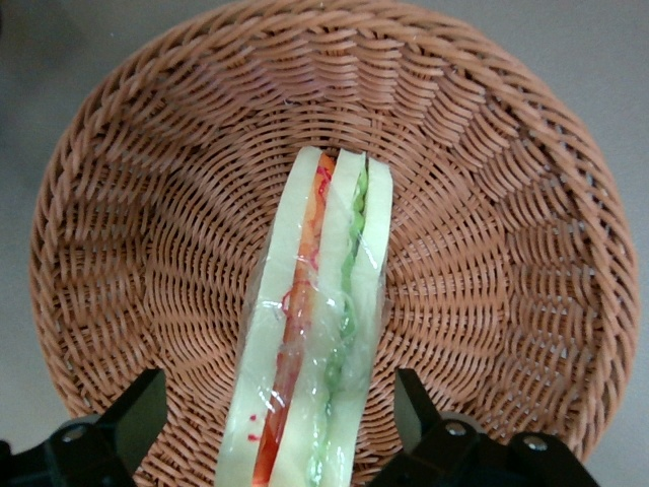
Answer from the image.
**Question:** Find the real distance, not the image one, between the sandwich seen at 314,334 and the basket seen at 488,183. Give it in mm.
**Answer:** 120 millimeters.

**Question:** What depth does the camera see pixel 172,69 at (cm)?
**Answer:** 17.5 centimeters.

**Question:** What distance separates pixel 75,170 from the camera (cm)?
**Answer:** 18.6 centimeters.

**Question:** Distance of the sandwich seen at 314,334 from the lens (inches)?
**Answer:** 5.6 inches.

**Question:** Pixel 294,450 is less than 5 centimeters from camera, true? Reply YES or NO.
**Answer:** NO.

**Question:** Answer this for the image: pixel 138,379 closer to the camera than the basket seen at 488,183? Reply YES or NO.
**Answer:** YES.

